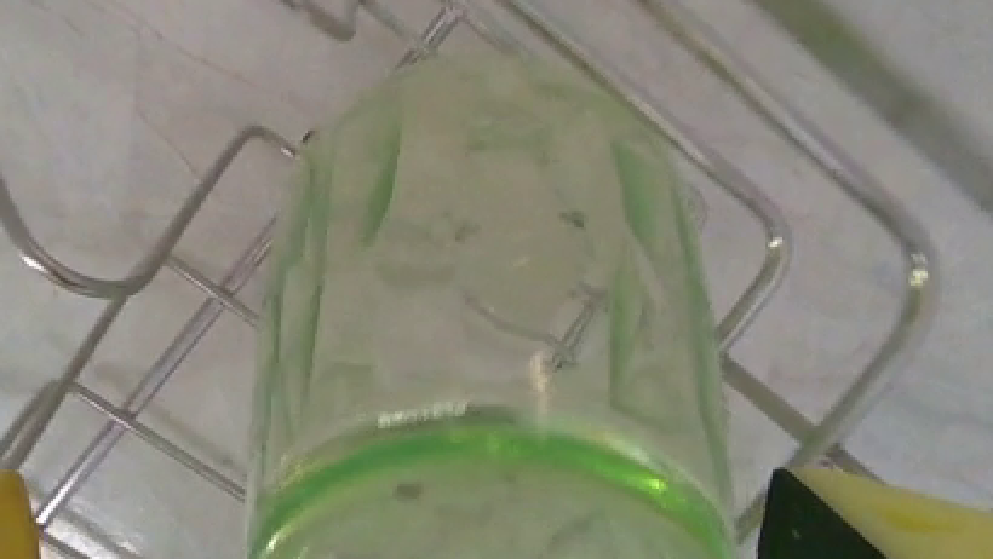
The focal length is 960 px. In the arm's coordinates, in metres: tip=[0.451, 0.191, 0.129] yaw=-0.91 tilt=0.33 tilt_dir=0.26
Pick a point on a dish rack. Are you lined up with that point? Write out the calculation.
Dish rack: at (107, 284)
Where the gripper would land: (392, 489)
Gap right in the picture ≈ -0.046 m
Gap up in the picture ≈ -0.007 m, after correcting for the viewing angle (in raw pixels, the point is above the landing spot)
Picture right, in the arm's axes = (cos(yaw), sin(yaw)) = (cos(-0.91), sin(-0.91)) = (0.614, -0.790)
Picture up, in the arm's axes = (-sin(yaw), cos(yaw)) = (0.790, 0.614)
Move = gap right × picture right + gap up × picture up = -0.046 × (0.614, -0.790) + (-0.007) × (0.790, 0.614) = (-0.034, 0.032) m
New position = tip + move = (0.451, 0.191) + (-0.034, 0.032) = (0.417, 0.223) m
Distance to move = √((-0.034)² + 0.032²) = 0.047 m
Lined up (within 0.02 m)? 0.047 ≥ 0.02, so no
